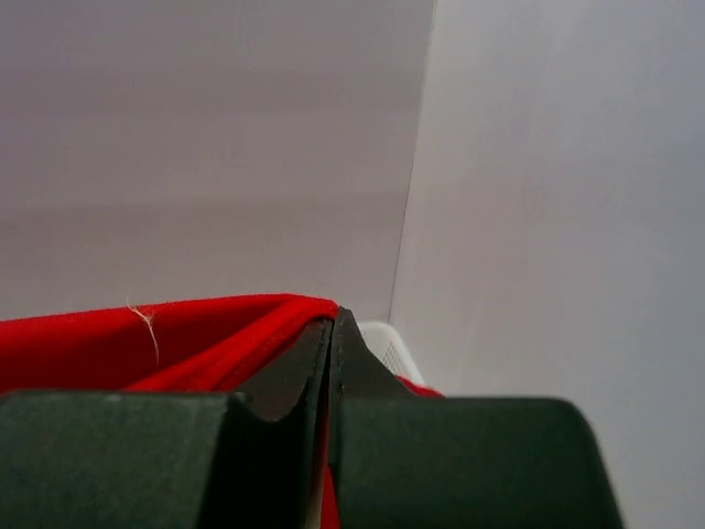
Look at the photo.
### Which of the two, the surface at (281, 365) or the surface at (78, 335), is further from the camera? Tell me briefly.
The surface at (78, 335) is more distant.

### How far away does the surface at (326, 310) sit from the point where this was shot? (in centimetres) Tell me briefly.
14.2 centimeters, roughly.

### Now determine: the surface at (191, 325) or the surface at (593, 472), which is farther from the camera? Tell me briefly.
It's the surface at (191, 325).

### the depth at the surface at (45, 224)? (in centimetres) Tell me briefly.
58.4 centimeters from the camera.

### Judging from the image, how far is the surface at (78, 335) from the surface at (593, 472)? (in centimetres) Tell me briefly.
It comes to 14.9 centimeters.

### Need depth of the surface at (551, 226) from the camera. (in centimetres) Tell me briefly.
The camera is 42.1 centimeters from the surface at (551, 226).

